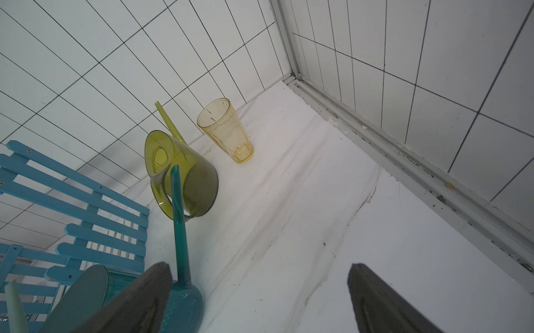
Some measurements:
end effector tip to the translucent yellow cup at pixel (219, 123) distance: 31 centimetres
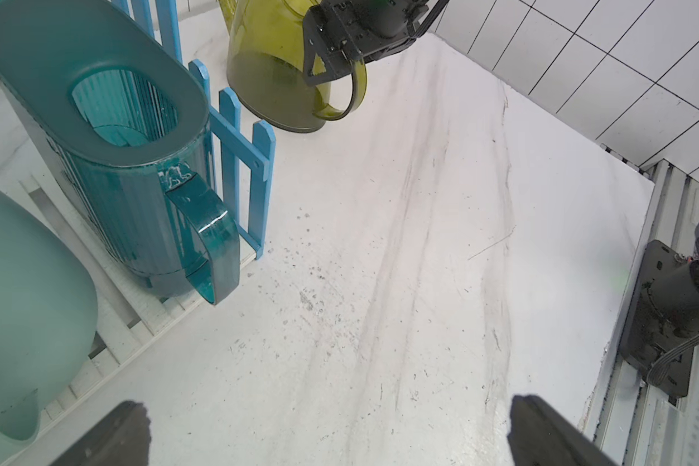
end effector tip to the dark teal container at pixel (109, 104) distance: 22 centimetres
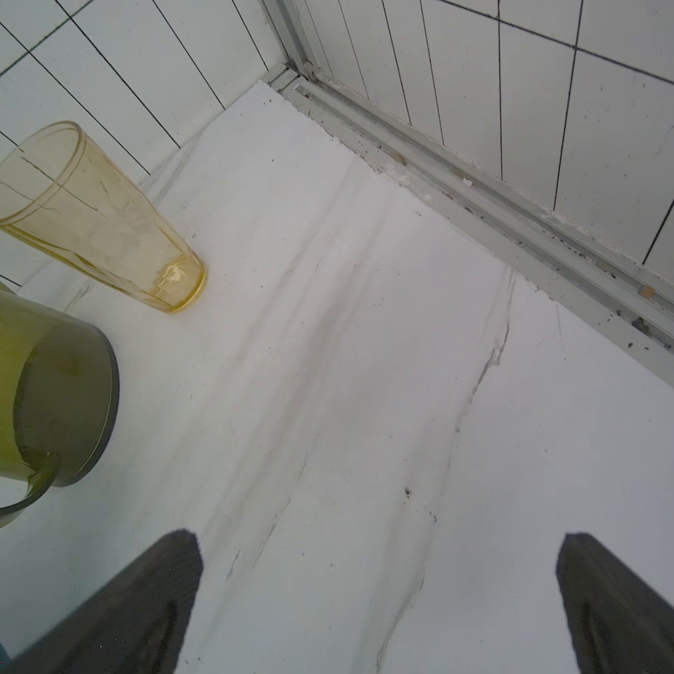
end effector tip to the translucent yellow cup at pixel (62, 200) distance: 28 centimetres
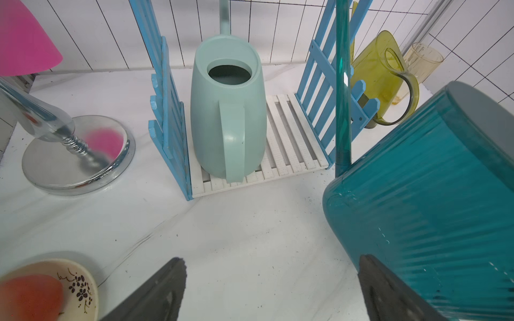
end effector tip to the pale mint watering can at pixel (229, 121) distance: 14 centimetres
